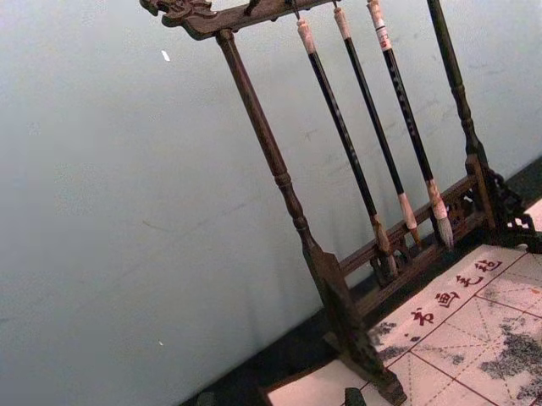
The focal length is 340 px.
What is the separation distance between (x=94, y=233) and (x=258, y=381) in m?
0.217

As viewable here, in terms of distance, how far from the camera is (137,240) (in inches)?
12.83

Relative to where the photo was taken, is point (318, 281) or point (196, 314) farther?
point (196, 314)

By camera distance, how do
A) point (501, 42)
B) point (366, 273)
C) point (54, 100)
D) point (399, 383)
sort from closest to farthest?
point (399, 383)
point (54, 100)
point (366, 273)
point (501, 42)

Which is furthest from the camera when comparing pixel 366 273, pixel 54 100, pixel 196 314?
pixel 366 273

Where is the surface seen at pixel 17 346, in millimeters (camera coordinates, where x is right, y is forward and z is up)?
(-233, 302, -136)

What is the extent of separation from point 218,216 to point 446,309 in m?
0.234

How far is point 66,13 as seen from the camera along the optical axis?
281 mm

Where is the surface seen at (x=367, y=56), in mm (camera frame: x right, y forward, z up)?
(110, 386, 165)

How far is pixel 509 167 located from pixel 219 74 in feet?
1.459

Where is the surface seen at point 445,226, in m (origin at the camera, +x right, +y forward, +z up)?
(0.165, 0.315, -0.027)

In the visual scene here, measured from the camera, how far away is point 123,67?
30.1 cm

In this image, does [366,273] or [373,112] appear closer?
[373,112]

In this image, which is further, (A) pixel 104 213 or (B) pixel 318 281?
(A) pixel 104 213

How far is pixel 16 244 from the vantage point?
290 mm

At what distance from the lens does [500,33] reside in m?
0.454

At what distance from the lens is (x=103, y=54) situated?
0.294 meters

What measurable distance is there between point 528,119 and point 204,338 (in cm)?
55.0

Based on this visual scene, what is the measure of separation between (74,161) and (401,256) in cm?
31.3

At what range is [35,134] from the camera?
28.4 centimetres

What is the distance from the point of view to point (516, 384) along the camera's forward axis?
22.4cm

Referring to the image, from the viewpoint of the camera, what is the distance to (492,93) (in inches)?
18.28

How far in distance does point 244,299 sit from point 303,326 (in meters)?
0.074
